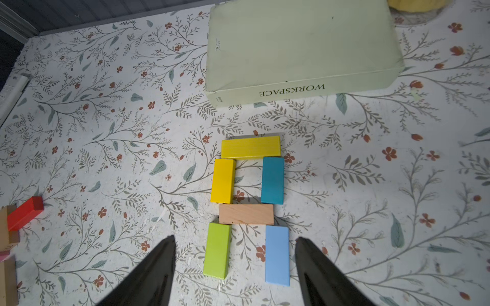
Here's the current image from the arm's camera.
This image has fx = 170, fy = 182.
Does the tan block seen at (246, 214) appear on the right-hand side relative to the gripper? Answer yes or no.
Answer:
Yes
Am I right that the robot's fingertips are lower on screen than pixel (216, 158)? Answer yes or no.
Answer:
Yes.
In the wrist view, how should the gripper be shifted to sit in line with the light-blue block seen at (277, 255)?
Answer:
Shift it 4.9 centimeters to the right and 11.7 centimeters down.
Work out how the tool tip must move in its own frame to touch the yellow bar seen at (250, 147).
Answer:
The fingertips will meet the yellow bar seen at (250, 147) after a gripper-frame move of 1.8 centimeters to the right, 2.4 centimeters down and 17.3 centimeters forward.
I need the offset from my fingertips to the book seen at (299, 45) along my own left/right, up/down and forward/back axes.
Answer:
9.1 centimeters to the right, 10.5 centimeters up and 23.7 centimeters forward from the fingertips.
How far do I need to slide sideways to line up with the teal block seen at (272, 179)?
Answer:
4.7 centimeters to the right, approximately.
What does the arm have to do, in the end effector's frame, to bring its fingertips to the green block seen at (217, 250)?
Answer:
In the tool frame, the offset from the fingertips to the green block seen at (217, 250) is 2.8 centimeters to the left, 12.7 centimeters down and 8.7 centimeters forward.
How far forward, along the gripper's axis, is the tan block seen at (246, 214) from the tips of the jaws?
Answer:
Approx. 11.1 centimeters.
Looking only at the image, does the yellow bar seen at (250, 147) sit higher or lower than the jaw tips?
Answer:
In the image, the yellow bar seen at (250, 147) appears higher than the jaw tips.
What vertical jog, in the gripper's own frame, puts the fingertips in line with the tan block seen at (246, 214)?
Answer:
The up/down move of the end effector in its own frame that lines it up with the tan block seen at (246, 214) is 9.0 centimeters down.
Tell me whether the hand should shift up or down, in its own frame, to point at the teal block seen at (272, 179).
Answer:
For pointing at the teal block seen at (272, 179), the required vertical shift in the gripper's own frame is down.
